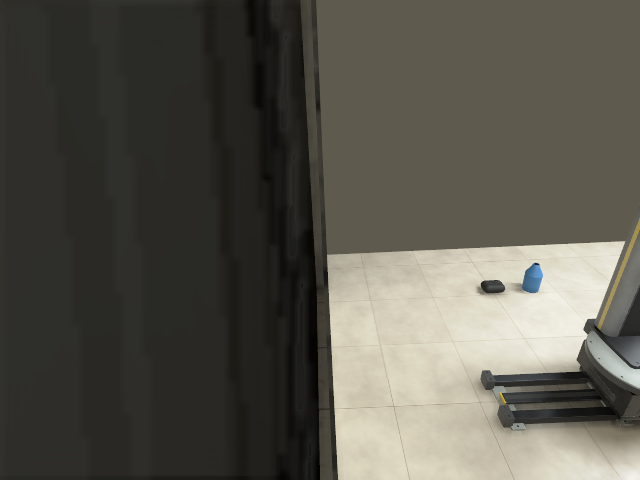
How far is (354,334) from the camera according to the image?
7.349 ft

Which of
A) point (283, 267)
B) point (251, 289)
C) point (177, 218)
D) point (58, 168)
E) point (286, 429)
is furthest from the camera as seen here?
point (283, 267)

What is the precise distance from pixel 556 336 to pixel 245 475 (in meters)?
2.397

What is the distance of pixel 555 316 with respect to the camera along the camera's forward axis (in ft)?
7.552

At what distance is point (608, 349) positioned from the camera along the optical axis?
5.669 feet

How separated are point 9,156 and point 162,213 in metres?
0.060

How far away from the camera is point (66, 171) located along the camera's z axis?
0.252ft

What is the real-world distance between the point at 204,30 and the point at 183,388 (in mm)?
155

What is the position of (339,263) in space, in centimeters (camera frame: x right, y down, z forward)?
(14.7, 17.7, 291.9)

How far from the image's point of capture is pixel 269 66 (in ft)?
1.432

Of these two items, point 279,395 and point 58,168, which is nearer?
point 58,168

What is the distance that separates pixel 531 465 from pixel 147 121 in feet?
6.307

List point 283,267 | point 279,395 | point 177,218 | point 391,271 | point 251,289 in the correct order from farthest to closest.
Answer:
point 391,271 → point 283,267 → point 279,395 → point 251,289 → point 177,218

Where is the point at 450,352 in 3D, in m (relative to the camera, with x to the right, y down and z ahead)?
(0.701, 0.604, 2.087)

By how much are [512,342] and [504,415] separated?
0.562 metres

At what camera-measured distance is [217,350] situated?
0.177 metres

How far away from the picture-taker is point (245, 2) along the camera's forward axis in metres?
0.296

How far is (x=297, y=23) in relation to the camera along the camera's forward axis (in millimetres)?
1345

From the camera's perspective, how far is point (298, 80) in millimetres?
1210

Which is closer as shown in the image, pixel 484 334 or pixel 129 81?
pixel 129 81

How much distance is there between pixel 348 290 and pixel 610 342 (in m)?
1.418

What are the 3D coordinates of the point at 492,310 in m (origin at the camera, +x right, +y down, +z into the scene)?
(1.054, 0.431, 2.373)

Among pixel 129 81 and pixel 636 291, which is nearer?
pixel 129 81
